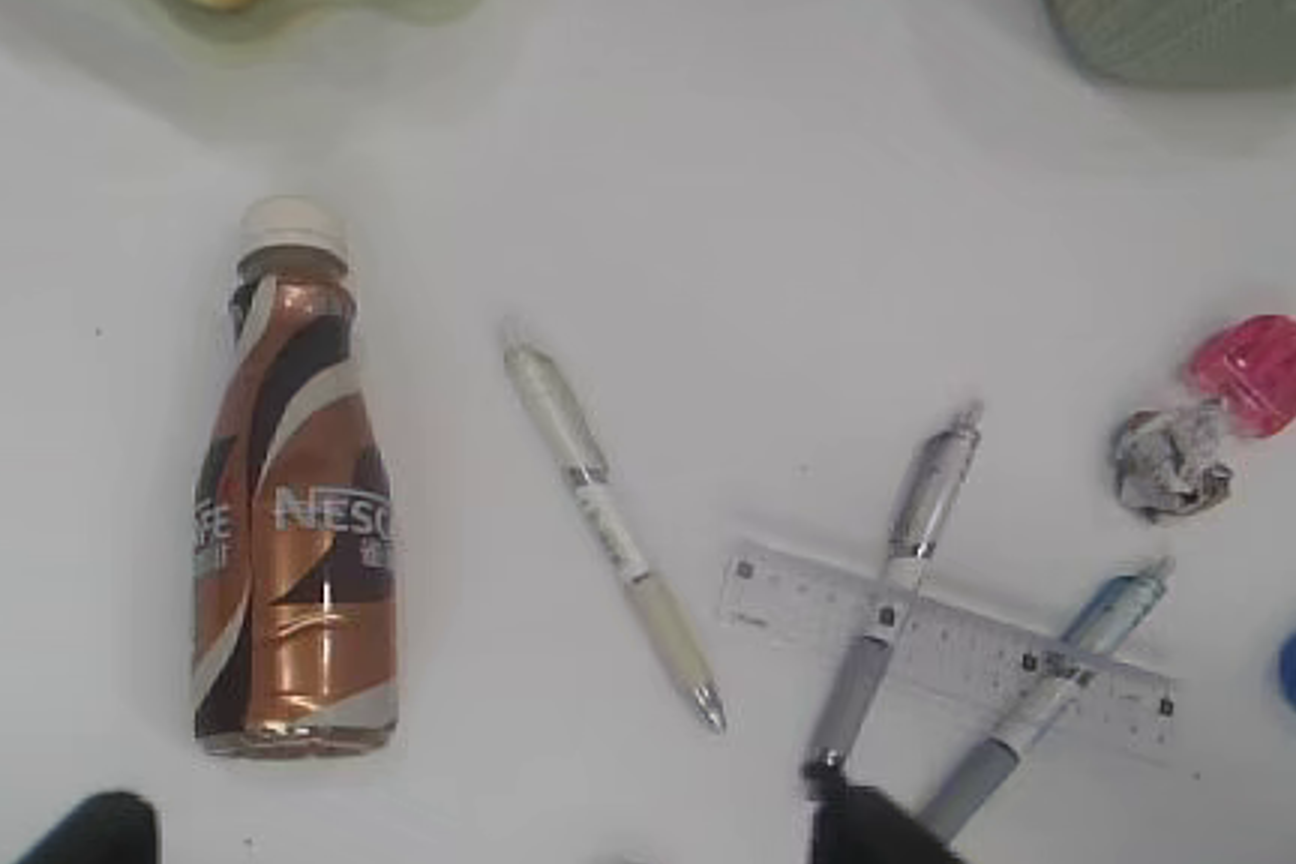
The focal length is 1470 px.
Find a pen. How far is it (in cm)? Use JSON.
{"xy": [538, 382], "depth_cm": 47.3}
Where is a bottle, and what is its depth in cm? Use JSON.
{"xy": [292, 676], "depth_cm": 39.0}
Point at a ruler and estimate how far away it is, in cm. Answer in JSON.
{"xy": [967, 658], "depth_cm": 48.7}
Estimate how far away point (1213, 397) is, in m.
0.53
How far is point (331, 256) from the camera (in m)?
0.44
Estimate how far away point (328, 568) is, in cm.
40.0
